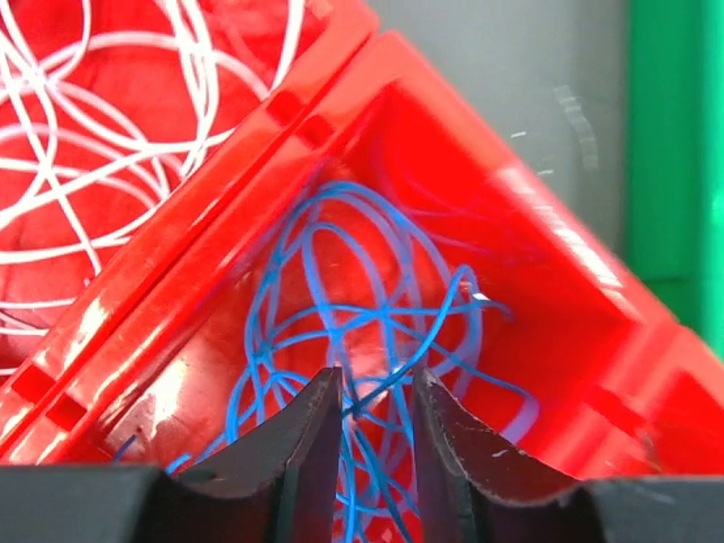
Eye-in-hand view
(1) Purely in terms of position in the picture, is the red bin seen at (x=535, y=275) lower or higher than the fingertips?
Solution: In the picture, the red bin seen at (x=535, y=275) appears higher than the fingertips.
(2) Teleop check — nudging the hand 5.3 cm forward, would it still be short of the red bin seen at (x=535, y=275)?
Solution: No
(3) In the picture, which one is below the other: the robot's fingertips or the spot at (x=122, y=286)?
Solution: The robot's fingertips appear below the spot at (x=122, y=286) in the picture.
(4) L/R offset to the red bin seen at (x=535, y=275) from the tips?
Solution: 52 mm right to line up with the red bin seen at (x=535, y=275).
